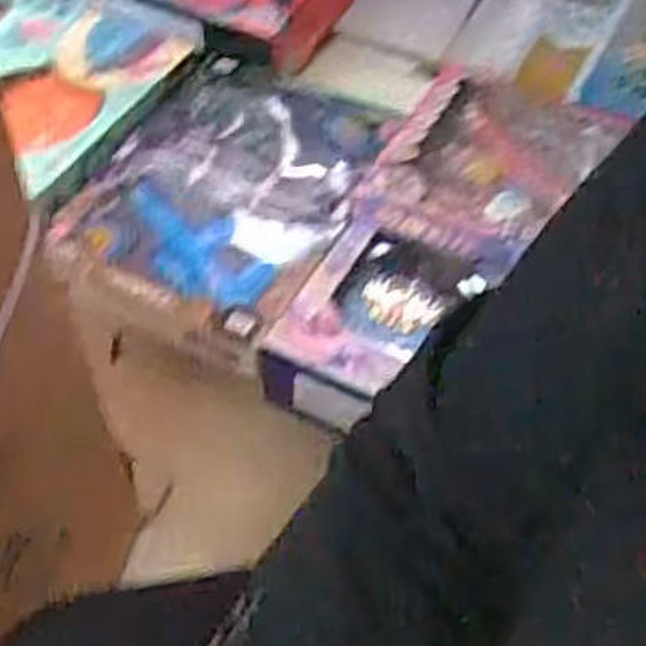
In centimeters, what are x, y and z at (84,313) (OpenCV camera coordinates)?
(-24.2, -1.0, 104.0)

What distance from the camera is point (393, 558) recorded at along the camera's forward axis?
1.386 ft

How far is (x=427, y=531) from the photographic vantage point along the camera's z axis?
0.419 m

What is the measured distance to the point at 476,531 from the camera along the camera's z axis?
409mm

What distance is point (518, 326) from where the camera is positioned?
39.3 cm

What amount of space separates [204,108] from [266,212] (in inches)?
7.73

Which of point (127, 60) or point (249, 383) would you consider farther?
point (127, 60)

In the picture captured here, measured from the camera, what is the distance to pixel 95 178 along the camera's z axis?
3.742ft

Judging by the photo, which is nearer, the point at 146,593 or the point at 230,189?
the point at 146,593

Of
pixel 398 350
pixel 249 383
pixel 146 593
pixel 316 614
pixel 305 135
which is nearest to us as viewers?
pixel 316 614

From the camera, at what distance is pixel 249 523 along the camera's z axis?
1.063 m

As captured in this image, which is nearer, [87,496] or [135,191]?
[87,496]

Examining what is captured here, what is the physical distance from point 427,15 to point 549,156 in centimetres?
39.5

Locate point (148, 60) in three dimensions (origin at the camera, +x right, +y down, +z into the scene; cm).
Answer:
(-22.1, -33.3, 129.4)

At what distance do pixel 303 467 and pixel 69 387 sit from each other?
255mm

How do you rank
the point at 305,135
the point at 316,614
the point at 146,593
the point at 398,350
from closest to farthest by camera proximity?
the point at 316,614 < the point at 146,593 < the point at 398,350 < the point at 305,135

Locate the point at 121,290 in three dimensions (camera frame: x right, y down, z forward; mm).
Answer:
(-209, -33, 1061)

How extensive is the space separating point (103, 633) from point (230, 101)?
2.922ft

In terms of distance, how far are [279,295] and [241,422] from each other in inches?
5.50

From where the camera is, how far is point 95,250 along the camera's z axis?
1083 mm

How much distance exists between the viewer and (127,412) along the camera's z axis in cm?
103.6

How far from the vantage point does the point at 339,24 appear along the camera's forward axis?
1463 millimetres

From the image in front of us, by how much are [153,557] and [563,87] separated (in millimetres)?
754
